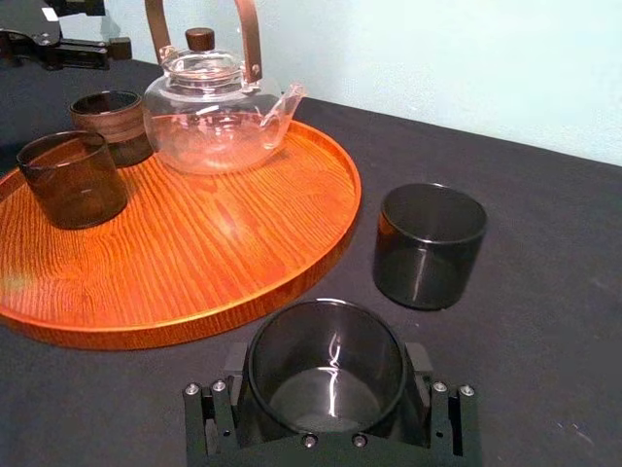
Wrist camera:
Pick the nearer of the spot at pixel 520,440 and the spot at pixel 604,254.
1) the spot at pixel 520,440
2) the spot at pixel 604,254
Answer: 1)
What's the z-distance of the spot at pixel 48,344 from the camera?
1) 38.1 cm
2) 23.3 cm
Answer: 2)
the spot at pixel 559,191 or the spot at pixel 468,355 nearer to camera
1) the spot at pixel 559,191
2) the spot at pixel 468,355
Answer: 2)
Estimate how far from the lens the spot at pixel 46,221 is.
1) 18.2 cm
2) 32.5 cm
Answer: 2)
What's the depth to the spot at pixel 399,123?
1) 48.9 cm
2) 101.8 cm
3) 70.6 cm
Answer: 1)
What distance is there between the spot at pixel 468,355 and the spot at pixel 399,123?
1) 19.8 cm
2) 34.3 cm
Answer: 2)
